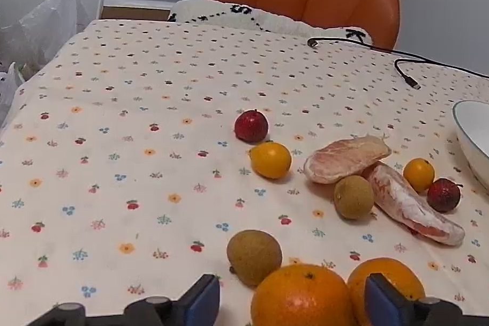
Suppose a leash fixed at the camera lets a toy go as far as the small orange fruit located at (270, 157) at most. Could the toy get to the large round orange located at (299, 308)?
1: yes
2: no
1
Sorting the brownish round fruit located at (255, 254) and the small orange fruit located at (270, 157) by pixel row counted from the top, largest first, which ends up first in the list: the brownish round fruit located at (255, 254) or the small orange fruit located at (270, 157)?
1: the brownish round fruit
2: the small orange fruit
1
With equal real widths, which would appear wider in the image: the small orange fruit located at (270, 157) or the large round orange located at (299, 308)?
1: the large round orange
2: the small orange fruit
1
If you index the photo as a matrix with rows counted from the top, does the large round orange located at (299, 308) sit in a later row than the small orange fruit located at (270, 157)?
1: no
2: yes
2
